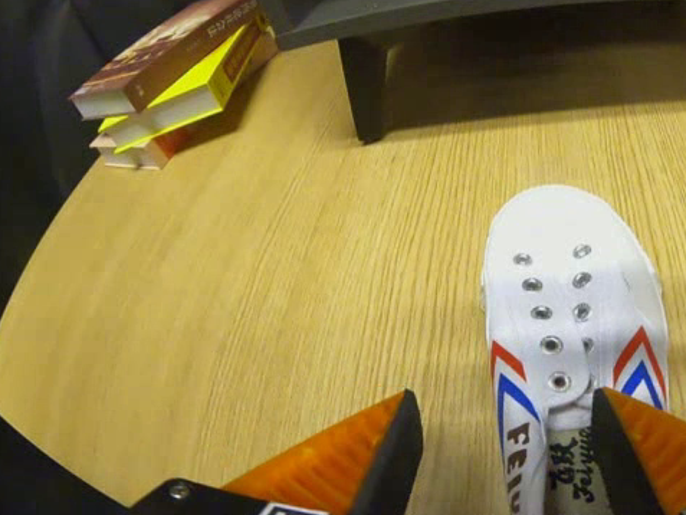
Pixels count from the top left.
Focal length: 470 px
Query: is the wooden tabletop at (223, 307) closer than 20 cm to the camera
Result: no
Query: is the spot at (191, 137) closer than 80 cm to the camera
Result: yes
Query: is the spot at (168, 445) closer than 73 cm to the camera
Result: yes
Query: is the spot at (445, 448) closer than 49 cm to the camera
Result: yes
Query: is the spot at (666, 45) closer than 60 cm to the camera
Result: yes
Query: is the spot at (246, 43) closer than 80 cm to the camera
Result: yes
